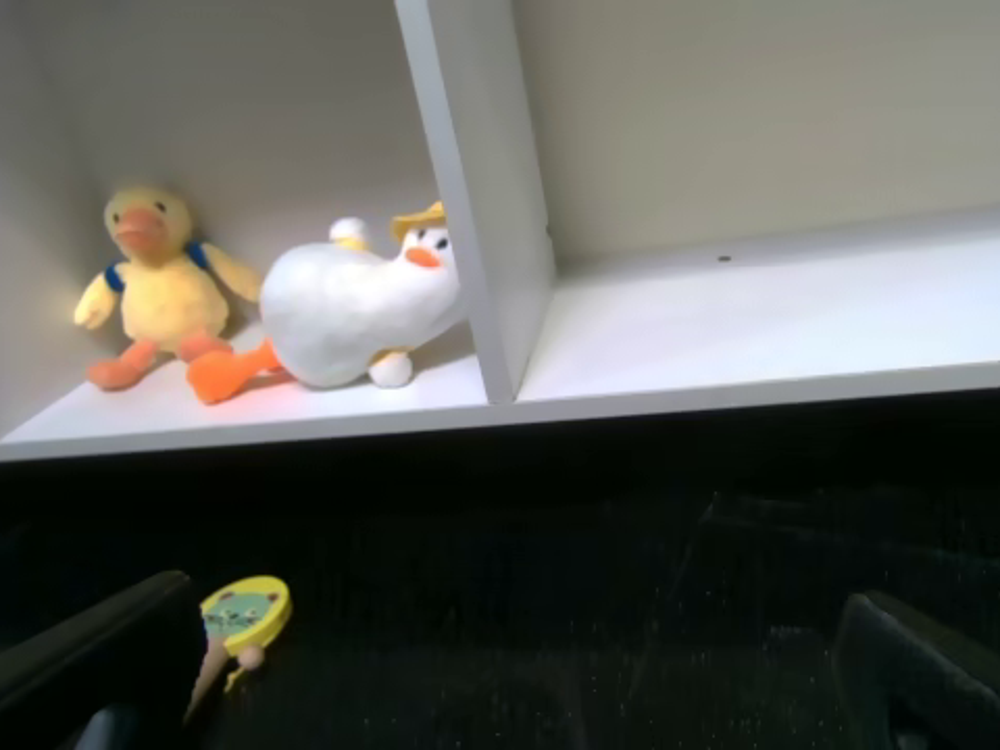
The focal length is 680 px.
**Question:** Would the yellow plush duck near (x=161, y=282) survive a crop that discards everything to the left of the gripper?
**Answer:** no

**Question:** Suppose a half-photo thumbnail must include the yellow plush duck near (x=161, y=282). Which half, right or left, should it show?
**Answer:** left

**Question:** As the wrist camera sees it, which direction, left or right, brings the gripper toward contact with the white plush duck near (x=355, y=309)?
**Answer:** left

